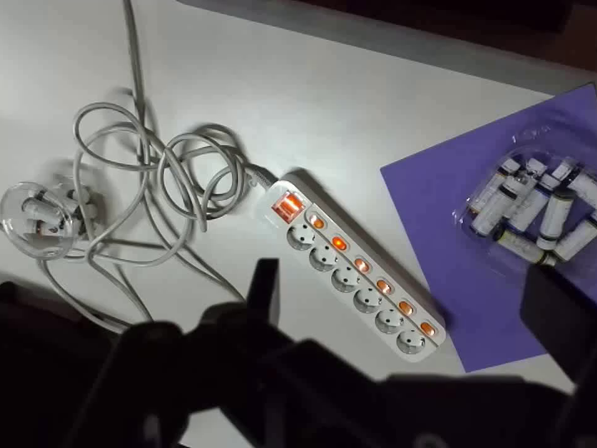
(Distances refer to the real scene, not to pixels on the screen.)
Q: Measure how far the spot at (x=202, y=228) and the spot at (x=548, y=374) are from each other. Tell me briefly.
A: ~52.4 centimetres
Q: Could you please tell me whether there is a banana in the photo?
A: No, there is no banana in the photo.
Q: So how far is the purple sheet at (x=446, y=249) from the spot at (x=527, y=70)? Tell me briefly.
A: It comes to 23.9 centimetres.
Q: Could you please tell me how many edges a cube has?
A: Twelve edges
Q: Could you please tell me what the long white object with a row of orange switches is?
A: It is a power strip with several sockets.
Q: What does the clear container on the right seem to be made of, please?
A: Clear plastic
